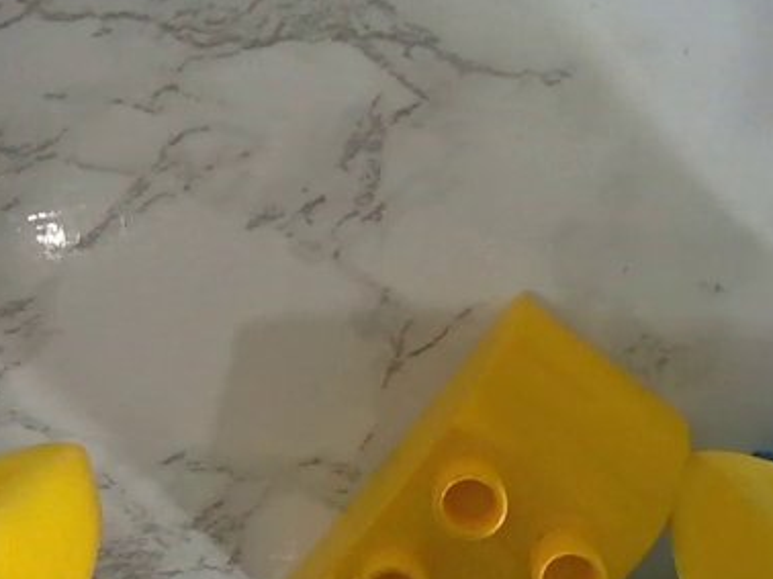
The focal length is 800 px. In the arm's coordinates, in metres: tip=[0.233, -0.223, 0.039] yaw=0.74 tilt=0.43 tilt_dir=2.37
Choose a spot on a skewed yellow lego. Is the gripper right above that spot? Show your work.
Skewed yellow lego: at (493, 539)
Going straight down, the gripper lands at: (390, 429)
Offset right in the picture ≈ 0.015 m
Offset up in the picture ≈ -0.009 m
Picture right, in the arm's axes = (cos(yaw), sin(yaw)) = (cos(0.74), sin(0.74)) = (0.738, 0.674)
Picture up, in the arm's axes = (-sin(yaw), cos(yaw)) = (-0.674, 0.738)
Move = offset right × picture right + offset up × picture up = 0.015 × (0.738, 0.674) + (-0.009) × (-0.674, 0.738) = (0.017, 0.003) m
Goal = tip + move = (0.233, -0.223) + (0.017, 0.003) = (0.250, -0.220) m
Length of the move = √(0.017² + 0.003²) = 0.017 m
Lined up (within 0.02 m)? 0.017 < 0.02, so yes
